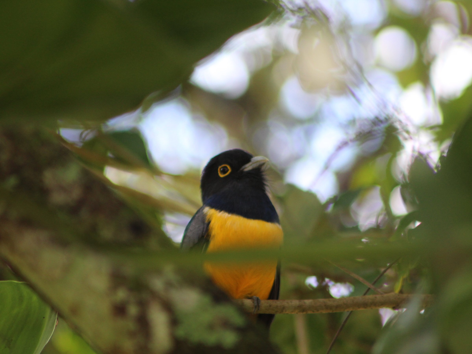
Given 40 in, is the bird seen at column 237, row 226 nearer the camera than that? yes
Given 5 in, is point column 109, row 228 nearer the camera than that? no
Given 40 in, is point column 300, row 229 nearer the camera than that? yes
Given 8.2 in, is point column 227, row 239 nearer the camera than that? no
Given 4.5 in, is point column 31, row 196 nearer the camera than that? no
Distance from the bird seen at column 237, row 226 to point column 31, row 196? 0.283 m
